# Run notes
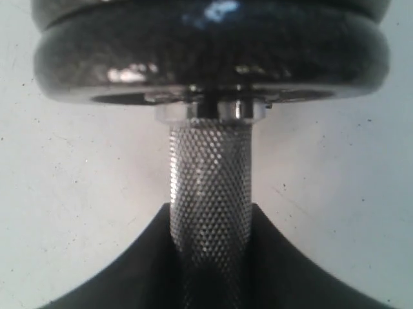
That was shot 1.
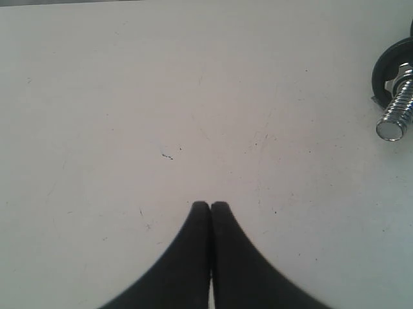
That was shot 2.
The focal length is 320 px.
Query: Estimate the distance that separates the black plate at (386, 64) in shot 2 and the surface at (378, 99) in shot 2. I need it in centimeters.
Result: 3.9 centimetres
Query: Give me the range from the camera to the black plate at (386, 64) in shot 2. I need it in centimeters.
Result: 33.8 centimetres
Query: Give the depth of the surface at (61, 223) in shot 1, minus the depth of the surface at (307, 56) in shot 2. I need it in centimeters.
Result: -29.7 centimetres
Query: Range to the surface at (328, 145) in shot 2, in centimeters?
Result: 31.6 centimetres
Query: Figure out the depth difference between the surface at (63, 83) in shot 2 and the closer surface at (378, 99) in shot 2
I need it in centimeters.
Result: 7.2 centimetres
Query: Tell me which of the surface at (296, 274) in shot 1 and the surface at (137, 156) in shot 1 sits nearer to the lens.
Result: the surface at (296, 274) in shot 1
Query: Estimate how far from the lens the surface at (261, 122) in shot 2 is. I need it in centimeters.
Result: 34.9 centimetres
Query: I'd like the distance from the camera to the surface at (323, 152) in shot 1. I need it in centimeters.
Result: 14.1 centimetres
